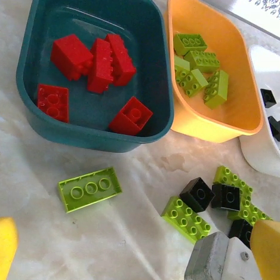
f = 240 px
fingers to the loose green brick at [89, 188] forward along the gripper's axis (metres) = 0.135
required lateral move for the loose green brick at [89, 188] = left
